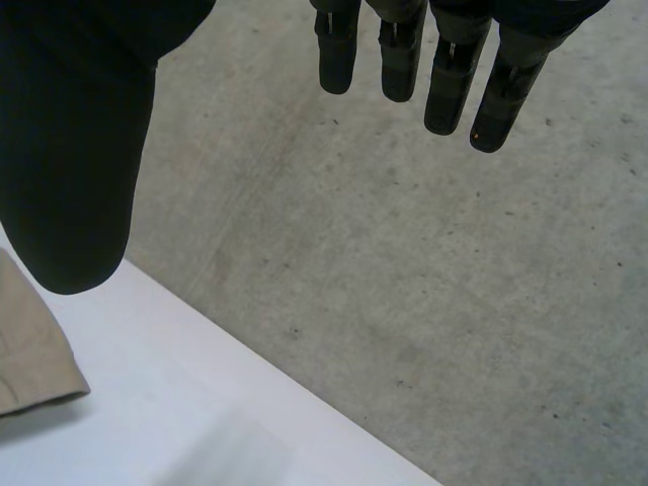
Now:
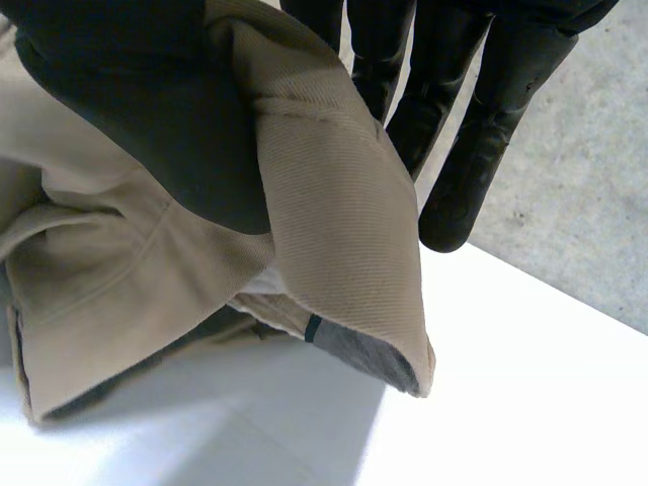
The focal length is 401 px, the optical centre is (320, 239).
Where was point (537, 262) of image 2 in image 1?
[305, 373]
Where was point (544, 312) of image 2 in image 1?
[292, 425]
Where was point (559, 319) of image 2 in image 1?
[304, 432]
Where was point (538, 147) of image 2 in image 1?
[310, 275]
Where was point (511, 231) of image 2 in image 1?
[287, 343]
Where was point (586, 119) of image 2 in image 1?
[346, 259]
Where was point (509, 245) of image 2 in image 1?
[285, 355]
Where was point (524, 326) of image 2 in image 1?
[263, 442]
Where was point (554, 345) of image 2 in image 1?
[284, 461]
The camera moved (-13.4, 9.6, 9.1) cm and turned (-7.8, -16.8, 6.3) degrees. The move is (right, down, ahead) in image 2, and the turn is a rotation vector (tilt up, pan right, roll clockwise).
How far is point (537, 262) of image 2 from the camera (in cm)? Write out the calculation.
Match in image 1: (305, 373)
Lens distortion: small
With the camera's turn undone = (305, 373) rotated by (7.8, 16.8, -6.3) degrees = (435, 312)
Shift in x = 435 - 537 = -102 px
Pixels from centre = 435 - 320 = 115 px
Depth = (focal length × move right - pixels from centre × move ahead) / shift = (401 × (-13.4) - 115 × 9.1) / (-102) = (-5373.4 - 1046.5) / (-102) = -6419.9 / (-102) = 62.9 cm
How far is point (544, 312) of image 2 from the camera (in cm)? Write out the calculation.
Match in image 1: (292, 425)
Lens distortion: small
With the camera's turn undone = (292, 425) rotated by (7.8, 16.8, -6.3) degrees = (427, 362)
Shift in x = 427 - 544 = -117 px
Pixels from centre = 427 - 320 = 107 px
Depth = (focal length × move right - pixels from centre × move ahead) / shift = (401 × (-13.4) - 107 × 9.1) / (-117) = (-5373.4 - 973.7) / (-117) = -6347.1 / (-117) = 54.2 cm
